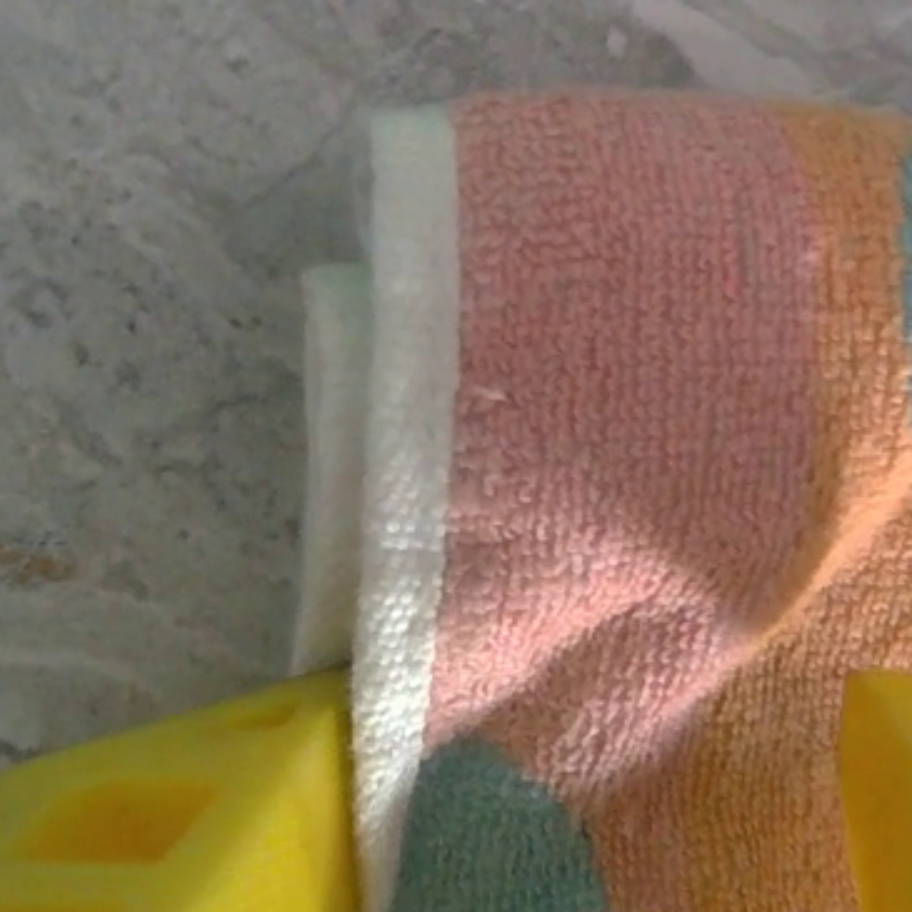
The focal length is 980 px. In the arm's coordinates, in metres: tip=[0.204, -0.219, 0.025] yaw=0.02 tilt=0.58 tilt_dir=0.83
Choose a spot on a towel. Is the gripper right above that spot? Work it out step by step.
Towel: pixel (718, 403)
Where the gripper would land: (608, 725)
Gap right in the picture ~ 0.005 m
Gap up in the picture ~ 0.032 m
Picture right, in the arm's axes = (cos(yaw), sin(yaw)) = (cos(0.02), sin(0.02)) = (1.000, 0.020)
Picture up, in the arm's axes = (-sin(yaw), cos(yaw)) = (-0.020, 1.000)
Move = gap right * picture right + gap up * picture up = 0.005 * (1.000, 0.020) + 0.032 * (-0.020, 1.000) = (0.004, 0.032) m
New position = tip + move = (0.204, -0.219) + (0.004, 0.032) = (0.208, -0.187) m
Length of the move = sqrt(0.004**2 + 0.032**2) = 0.032 m
Lined up (within 0.02 m)? 0.032 >= 0.02, so no
